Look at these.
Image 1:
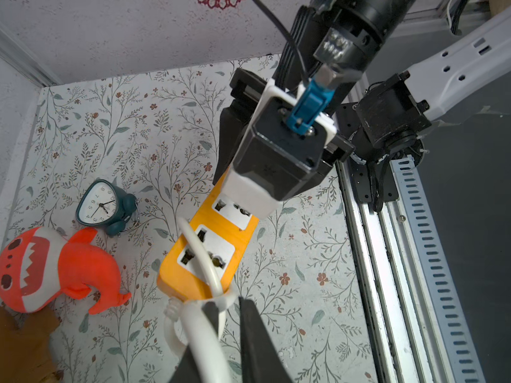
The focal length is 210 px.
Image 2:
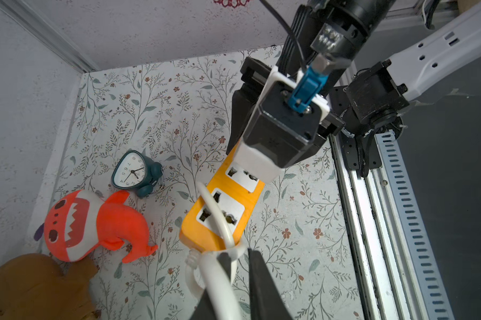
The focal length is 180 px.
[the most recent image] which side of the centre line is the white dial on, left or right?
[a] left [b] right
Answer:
a
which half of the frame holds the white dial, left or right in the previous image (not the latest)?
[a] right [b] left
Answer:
b
